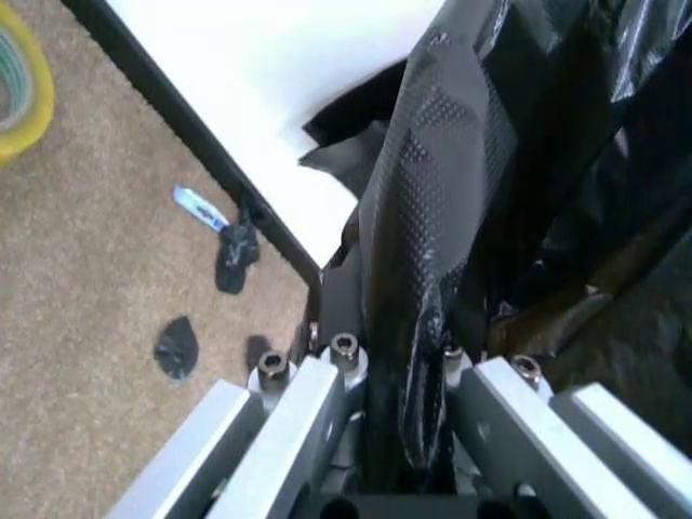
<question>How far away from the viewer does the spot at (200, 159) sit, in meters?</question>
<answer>0.521 m</answer>
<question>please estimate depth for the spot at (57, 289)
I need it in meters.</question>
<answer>0.378 m</answer>
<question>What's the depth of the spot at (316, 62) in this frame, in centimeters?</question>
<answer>38.6 cm</answer>
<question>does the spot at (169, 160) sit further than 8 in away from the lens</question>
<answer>Yes</answer>
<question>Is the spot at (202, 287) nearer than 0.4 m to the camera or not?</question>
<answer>No</answer>
